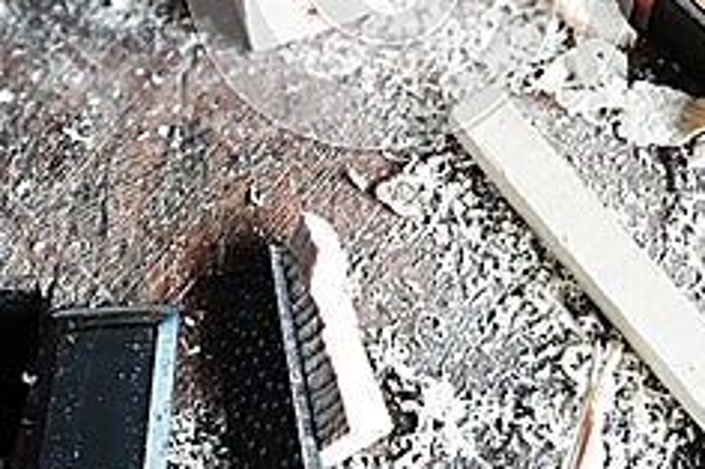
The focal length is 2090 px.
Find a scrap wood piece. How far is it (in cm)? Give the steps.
Position in the image: (333, 345)
Opposite edges: (306, 213), (353, 452)
Span in pixels = sqrt((353 - 306)**2 + (452 - 213)**2) = 244 px
Real span ~ 6.1 cm
Distance from the camera = focal length * real span / span in pixels = 2090 * 6.1 / 244 = 52.2 cm
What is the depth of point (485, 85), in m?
0.58
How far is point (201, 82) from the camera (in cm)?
58.0
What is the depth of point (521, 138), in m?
0.56
